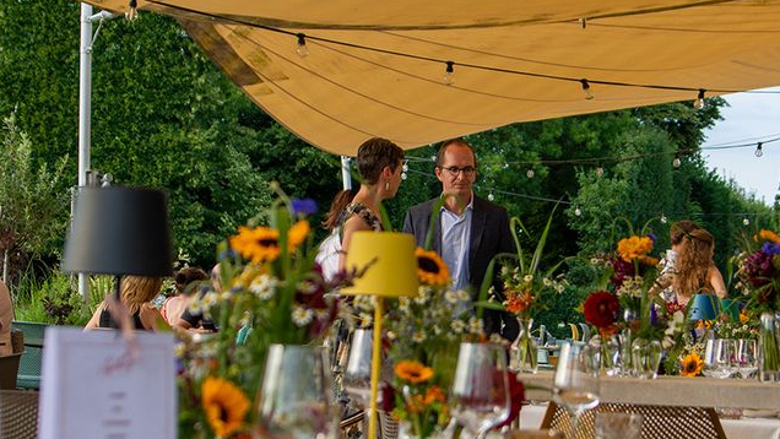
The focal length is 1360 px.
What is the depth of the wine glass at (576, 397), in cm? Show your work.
Opposite edges: (574, 340), (573, 438)
Actual size ≈ 18.0 cm
Apparent size = sqrt((574 - 573)^2 + (438 - 340)^2) = 98 px
Distance from the camera = focal length * actual size / apparent size = 1360 * 18.0 / 98 = 249.8 cm
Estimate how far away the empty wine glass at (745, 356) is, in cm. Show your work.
Opposite edges: (746, 338), (747, 378)
Actual size ≈ 13.7 cm
Apparent size = sqrt((747 - 746)^2 + (378 - 338)^2) = 40 px
Distance from the camera = focal length * actual size / apparent size = 1360 * 13.7 / 40 = 465.8 cm
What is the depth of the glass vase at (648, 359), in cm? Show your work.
Opposite edges: (645, 339), (645, 379)
Actual size ≈ 12.0 cm
Apparent size = 379 - 339 = 40 px
Distance from the camera = focal length * actual size / apparent size = 1360 * 12.0 / 40 = 408.0 cm
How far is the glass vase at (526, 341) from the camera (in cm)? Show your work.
Opposite edges: (525, 317), (525, 371)
Actual size ≈ 18.3 cm
Apparent size = 371 - 317 = 54 px
Distance from the camera = focal length * actual size / apparent size = 1360 * 18.3 / 54 = 460.9 cm
